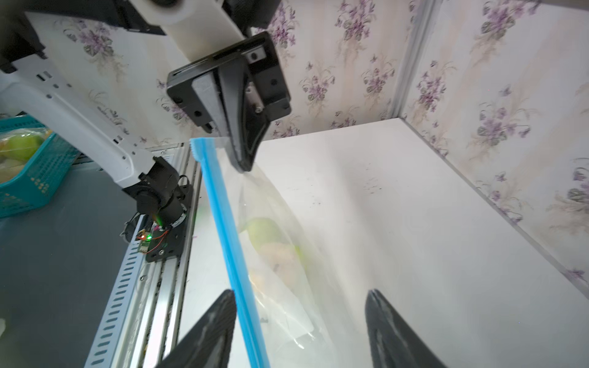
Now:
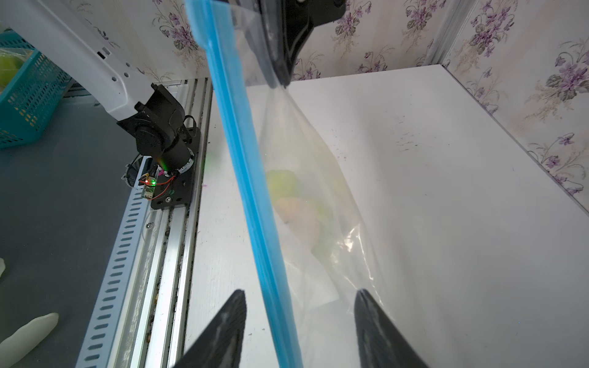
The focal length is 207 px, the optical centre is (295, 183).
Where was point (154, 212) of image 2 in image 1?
[148, 264]
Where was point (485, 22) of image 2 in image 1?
[426, 86]
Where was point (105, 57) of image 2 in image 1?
[118, 142]
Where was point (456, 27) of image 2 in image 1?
[406, 89]
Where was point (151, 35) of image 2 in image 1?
[154, 111]
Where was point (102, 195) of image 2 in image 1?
[101, 252]
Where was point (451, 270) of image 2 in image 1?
[413, 301]
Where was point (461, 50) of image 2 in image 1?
[413, 106]
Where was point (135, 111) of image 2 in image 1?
[138, 180]
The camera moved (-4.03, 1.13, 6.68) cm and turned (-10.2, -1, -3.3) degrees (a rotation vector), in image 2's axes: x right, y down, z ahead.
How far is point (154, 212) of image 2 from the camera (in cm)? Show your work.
In image 1: (148, 264)
Lens distortion: small
Without the rotation = (148, 264) rotated by (10.2, 1, 3.3) degrees = (157, 215)
Parallax in x = 157 - 154 = 3 px, too small to triangulate
Estimated depth ≈ 39.1 cm
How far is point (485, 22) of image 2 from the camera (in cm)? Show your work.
In image 1: (426, 86)
Lens distortion: small, but non-square pixels can throw off triangulation
Estimated depth ≈ 54.4 cm
